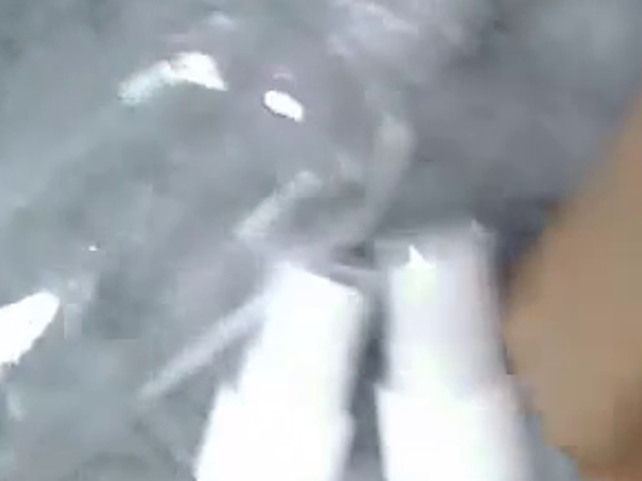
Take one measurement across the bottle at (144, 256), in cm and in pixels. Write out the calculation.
Real span ≈ 5.1 cm
Edge pixels: (16, 94), (218, 349)
Span in pixels = √((218 - 16)² + (349 - 94)²) = 325 px
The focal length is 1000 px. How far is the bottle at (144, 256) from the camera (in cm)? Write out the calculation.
Distance = focal length · real span / span in pixels = 1000 · 5.1 / 325 = 15.7 cm
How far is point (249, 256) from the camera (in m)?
0.163
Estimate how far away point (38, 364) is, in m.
0.171
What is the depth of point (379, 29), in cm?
15.0
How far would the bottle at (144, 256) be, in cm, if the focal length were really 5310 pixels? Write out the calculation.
Distance = focal length · real span / span in pixels = 5310 · 5.1 / 325 = 83.3 cm
